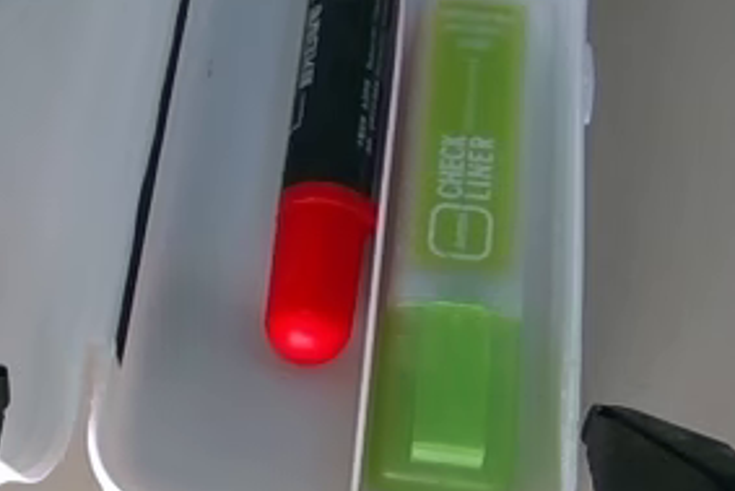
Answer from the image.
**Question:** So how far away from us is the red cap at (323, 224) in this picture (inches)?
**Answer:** 7.5

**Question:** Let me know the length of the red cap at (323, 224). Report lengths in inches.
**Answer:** 1.3

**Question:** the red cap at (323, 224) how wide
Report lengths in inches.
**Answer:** 0.6

